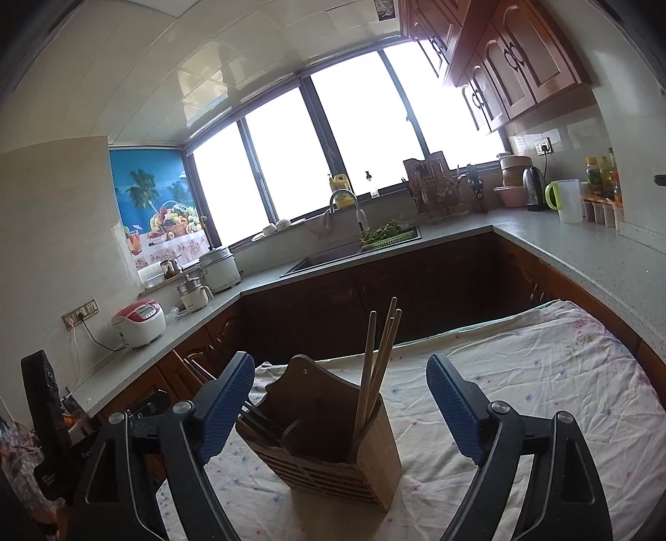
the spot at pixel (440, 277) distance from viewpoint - 44.9 inches
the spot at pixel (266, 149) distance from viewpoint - 73.9 inches
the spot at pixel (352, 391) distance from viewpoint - 8.6 inches
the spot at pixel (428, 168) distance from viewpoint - 51.6 inches
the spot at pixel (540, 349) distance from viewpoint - 12.6 inches
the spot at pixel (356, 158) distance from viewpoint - 67.8 inches
